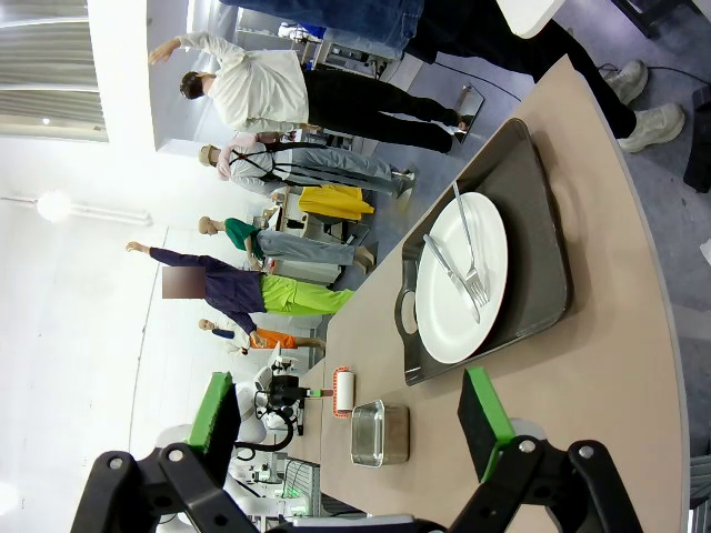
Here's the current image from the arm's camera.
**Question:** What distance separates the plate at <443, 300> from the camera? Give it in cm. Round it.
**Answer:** 64 centimetres

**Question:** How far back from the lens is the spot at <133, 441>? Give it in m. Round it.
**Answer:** 3.93 metres

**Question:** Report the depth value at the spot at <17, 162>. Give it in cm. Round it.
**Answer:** 369 centimetres

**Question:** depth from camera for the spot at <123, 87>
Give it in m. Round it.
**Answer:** 2.92 metres

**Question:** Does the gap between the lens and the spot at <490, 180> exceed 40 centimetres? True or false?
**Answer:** True

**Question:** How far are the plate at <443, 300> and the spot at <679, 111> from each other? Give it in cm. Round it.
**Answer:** 107 centimetres

